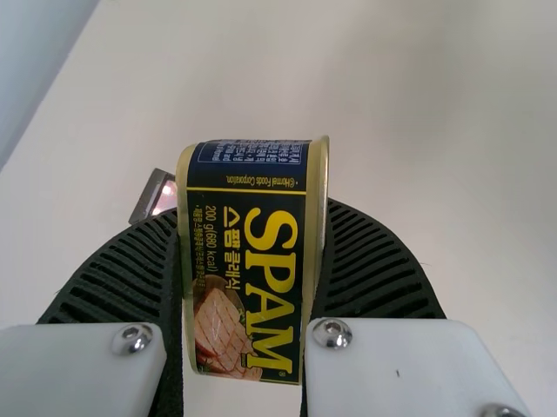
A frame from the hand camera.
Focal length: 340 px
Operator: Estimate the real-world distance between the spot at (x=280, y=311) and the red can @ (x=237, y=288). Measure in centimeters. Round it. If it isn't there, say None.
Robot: None
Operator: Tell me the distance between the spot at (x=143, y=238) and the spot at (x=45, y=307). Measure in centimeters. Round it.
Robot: 33
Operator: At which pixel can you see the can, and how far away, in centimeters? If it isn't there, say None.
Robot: (x=238, y=269), 11 centimetres
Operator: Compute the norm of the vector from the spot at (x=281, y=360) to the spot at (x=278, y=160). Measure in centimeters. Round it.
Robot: 7
